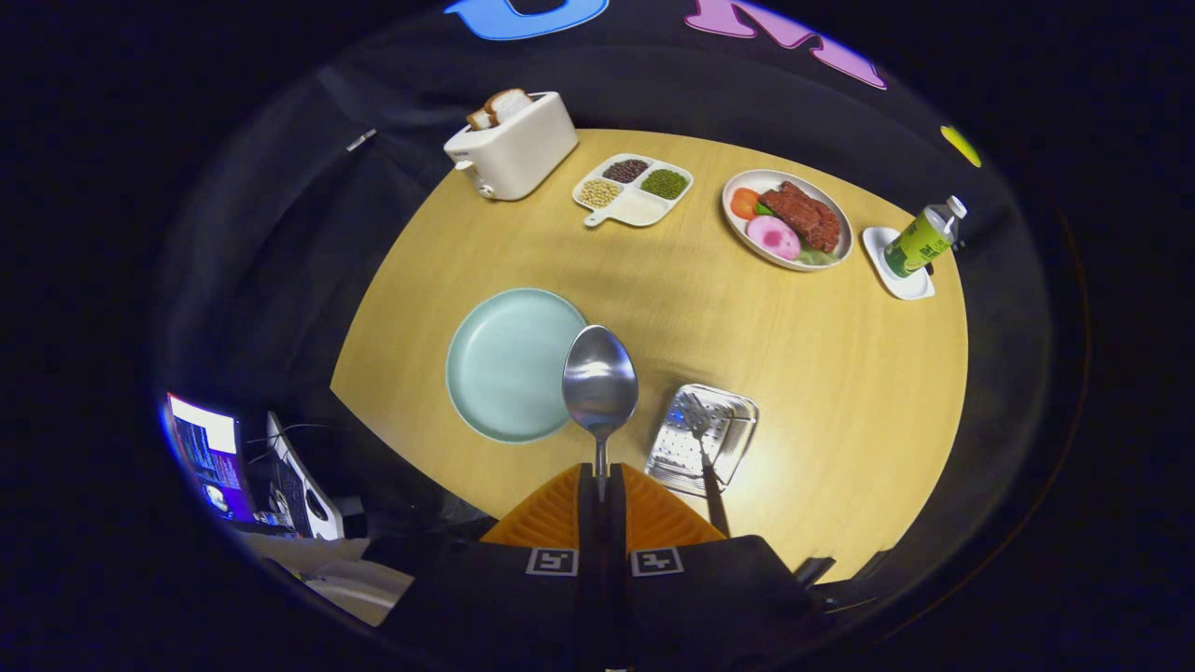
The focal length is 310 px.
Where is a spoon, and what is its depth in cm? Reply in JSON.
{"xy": [599, 385], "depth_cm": 15.0}
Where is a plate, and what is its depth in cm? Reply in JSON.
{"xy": [516, 334], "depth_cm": 37.9}
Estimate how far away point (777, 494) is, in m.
0.27
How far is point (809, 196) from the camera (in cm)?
34.5
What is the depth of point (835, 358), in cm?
29.3
